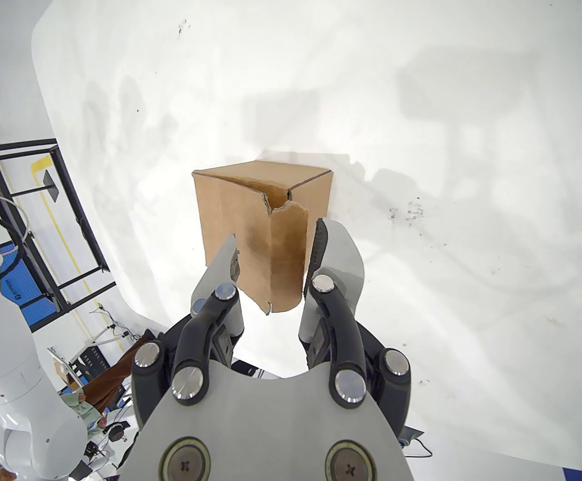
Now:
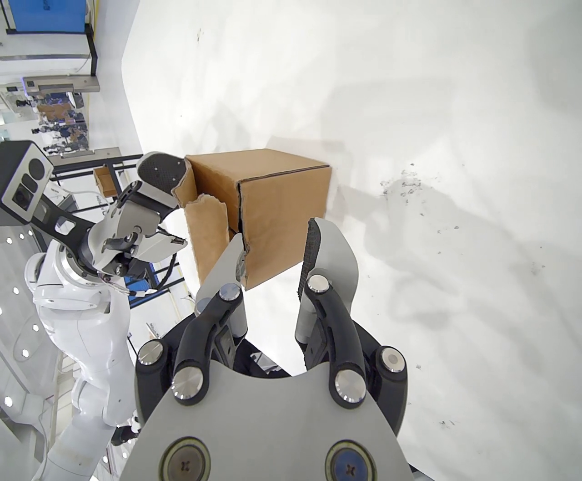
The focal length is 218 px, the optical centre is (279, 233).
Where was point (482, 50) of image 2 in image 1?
[481, 127]
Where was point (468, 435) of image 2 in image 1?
[440, 386]
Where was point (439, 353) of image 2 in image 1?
[422, 332]
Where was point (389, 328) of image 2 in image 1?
[383, 320]
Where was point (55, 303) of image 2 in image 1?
out of view
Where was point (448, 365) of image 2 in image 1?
[428, 339]
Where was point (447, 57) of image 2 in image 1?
[456, 126]
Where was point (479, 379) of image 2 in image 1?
[450, 345]
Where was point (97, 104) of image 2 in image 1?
out of view
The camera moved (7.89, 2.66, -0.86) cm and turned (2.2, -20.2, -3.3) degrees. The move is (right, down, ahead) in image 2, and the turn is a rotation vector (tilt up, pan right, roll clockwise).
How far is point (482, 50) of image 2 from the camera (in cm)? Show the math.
Same point in image 1: (481, 127)
Lens distortion: too large to triangulate
Depth ≈ 8.4 cm
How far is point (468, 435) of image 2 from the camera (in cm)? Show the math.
Same point in image 1: (440, 386)
Lens distortion: too large to triangulate
Depth ≈ 14.6 cm
